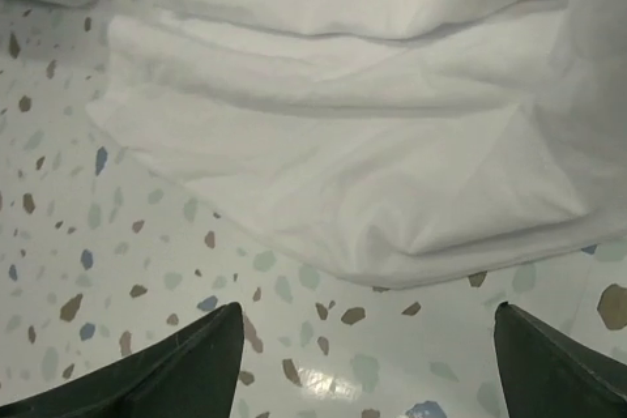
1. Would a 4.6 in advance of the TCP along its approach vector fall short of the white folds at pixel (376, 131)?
yep
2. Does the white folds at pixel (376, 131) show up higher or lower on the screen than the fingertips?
higher
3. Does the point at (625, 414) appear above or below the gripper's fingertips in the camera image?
below
